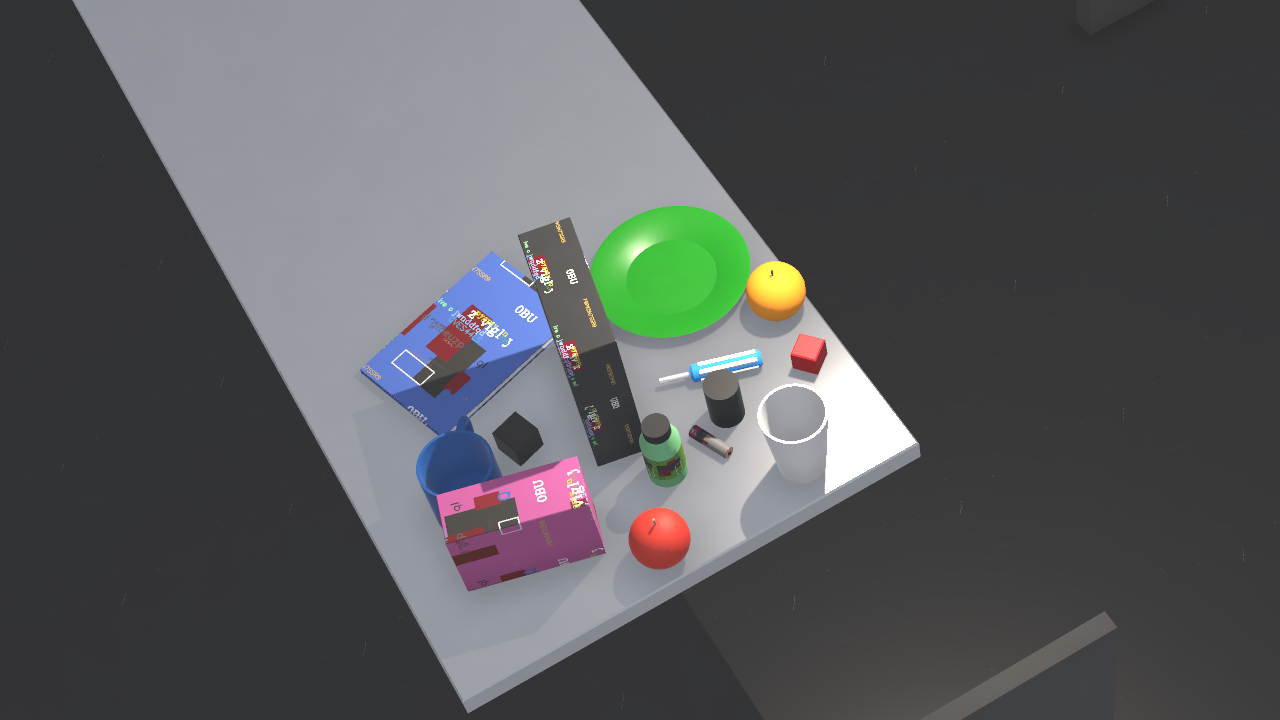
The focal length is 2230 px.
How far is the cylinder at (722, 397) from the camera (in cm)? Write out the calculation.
Physical size ≈ 6.4 cm
Edge pixels: (716, 370), (730, 426)
Apparent size = √((730 - 716)² + (426 - 370)²) = 58 px
Distance = focal length · physical size / apparent size = 2230 · 6.4 / 58 = 246.1 cm
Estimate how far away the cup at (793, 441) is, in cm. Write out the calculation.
Physical size ≈ 10.4 cm
Edge pixels: (793, 384), (793, 482)
Apparent size = 482 - 384 = 98 px
Distance = focal length · physical size / apparent size = 2230 · 10.4 / 98 = 236.7 cm
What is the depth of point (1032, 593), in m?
3.208
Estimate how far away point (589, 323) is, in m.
2.232
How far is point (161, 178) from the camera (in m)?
3.922
